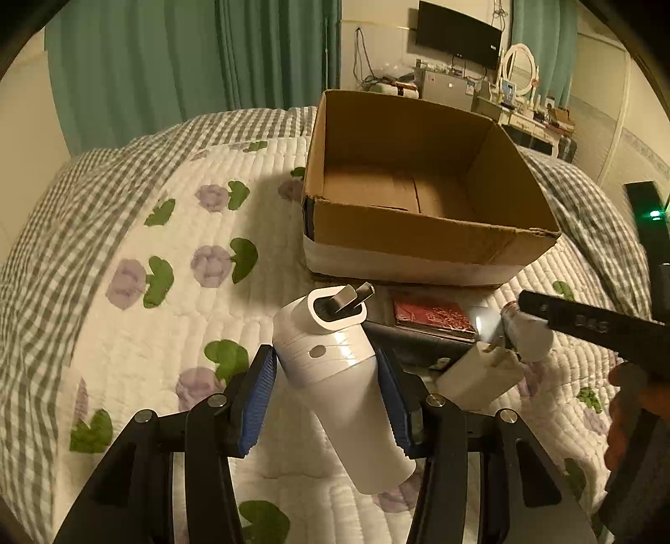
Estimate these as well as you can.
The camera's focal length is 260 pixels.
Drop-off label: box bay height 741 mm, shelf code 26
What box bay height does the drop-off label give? The label gives a box bay height of 741 mm.
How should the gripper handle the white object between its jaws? Hold it around its smooth white body with a gentle, even squeeze, keeping clear of the part sticking out of the top.
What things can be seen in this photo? There is a black gripper with blue pads, a white bottle-like object, an open cardboard box, a few small items, a floral quilt, green curtains, a wall-mounted screen and an oval mirror.
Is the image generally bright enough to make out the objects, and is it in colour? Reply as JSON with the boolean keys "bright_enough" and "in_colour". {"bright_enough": true, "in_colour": true}
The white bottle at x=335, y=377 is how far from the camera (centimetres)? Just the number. 9.6
